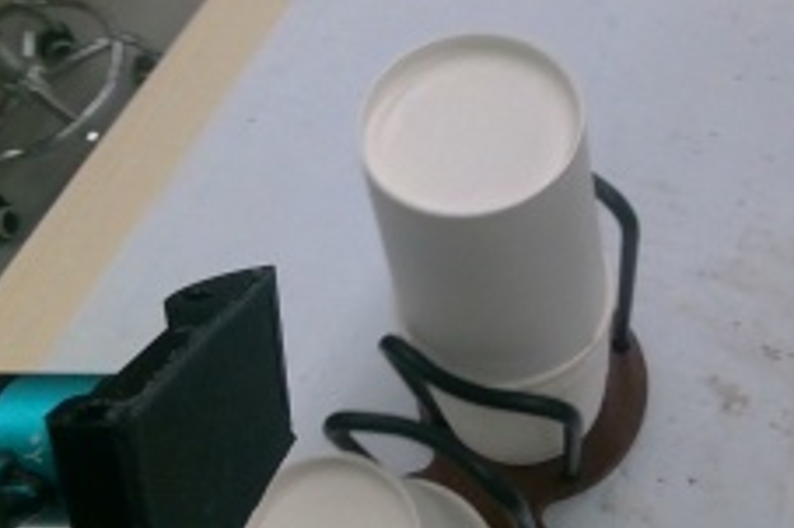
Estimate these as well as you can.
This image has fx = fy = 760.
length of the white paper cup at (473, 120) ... 10 centimeters
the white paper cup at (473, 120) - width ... 6 centimeters
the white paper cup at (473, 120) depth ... 19 centimeters
